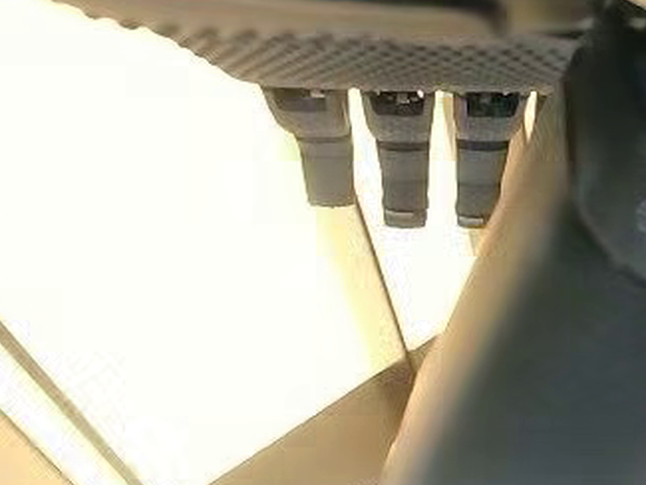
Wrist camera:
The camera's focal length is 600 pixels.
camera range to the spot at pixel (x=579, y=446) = 5.6cm.
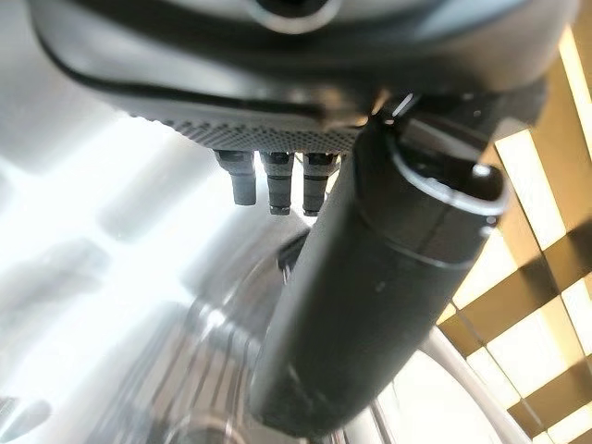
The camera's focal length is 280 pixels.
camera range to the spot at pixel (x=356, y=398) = 7.9cm.
